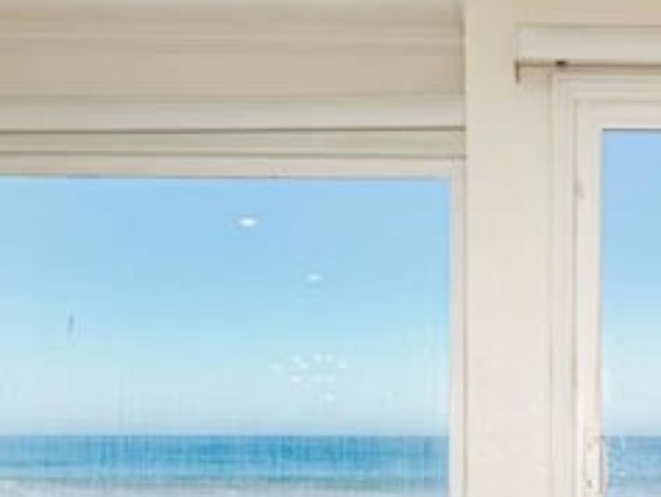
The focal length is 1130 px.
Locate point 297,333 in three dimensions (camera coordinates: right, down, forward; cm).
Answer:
(-12, 31, 417)

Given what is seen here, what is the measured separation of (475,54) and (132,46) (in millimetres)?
1387

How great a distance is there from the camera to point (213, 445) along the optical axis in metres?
4.17

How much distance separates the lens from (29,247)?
434 cm

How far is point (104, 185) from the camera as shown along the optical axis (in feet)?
14.2

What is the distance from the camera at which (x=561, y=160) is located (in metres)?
3.34

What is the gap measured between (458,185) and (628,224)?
0.90 metres

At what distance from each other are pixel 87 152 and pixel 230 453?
119 centimetres

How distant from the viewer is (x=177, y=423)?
13.8 ft

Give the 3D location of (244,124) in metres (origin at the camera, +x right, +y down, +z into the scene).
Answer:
(-0.29, -0.42, 4.12)

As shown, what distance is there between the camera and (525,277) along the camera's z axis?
334cm

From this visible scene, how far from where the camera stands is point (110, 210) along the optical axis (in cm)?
433

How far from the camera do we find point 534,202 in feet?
11.0

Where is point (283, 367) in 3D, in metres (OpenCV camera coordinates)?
(-0.17, 0.44, 4.16)

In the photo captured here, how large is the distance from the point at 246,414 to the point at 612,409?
1451 mm

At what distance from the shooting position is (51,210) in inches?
171

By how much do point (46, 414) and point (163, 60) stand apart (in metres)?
1.34

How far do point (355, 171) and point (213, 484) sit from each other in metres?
1.25
